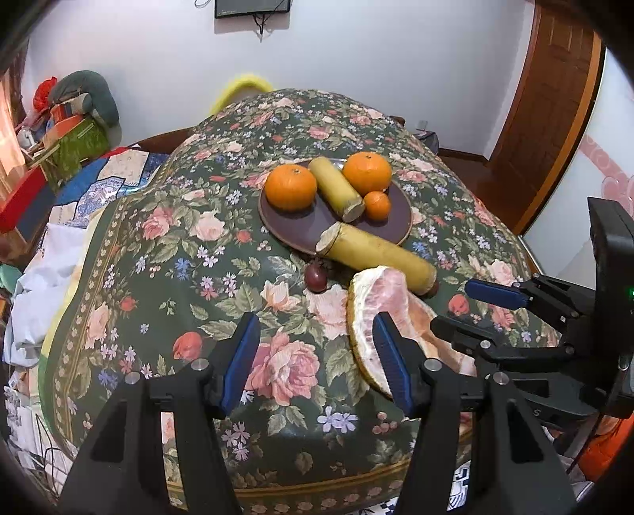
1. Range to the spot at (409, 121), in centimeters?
Around 152.9 centimeters
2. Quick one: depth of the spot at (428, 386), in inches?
Around 2.5 inches
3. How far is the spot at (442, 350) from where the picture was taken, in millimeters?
Around 178 millimeters
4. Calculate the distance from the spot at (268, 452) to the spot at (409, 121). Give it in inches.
Around 76.4 inches
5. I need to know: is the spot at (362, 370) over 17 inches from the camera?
No
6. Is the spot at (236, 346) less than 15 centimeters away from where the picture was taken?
Yes
